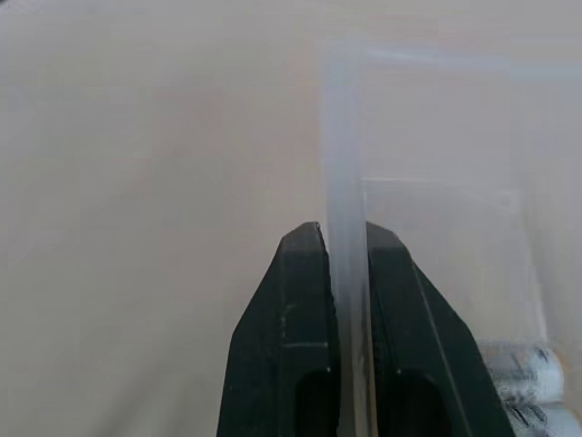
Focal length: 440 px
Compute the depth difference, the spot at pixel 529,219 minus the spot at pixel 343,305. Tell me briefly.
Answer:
About 8.8 cm further away.
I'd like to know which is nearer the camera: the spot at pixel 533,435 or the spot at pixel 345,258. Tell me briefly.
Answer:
Closer: the spot at pixel 345,258
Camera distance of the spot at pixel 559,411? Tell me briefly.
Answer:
The depth is 11.5 cm.
